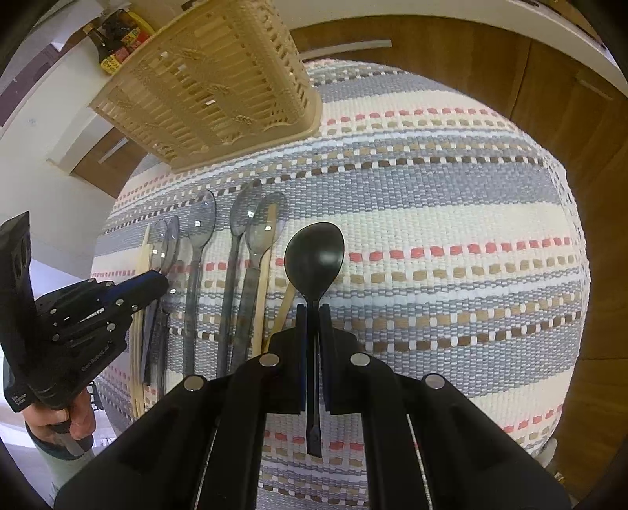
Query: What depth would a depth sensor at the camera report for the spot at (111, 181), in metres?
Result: It's roughly 0.454 meters from the lens.
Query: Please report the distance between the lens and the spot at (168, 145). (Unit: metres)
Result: Around 0.195 meters.
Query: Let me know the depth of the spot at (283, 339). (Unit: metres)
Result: I'd estimate 0.092 meters.
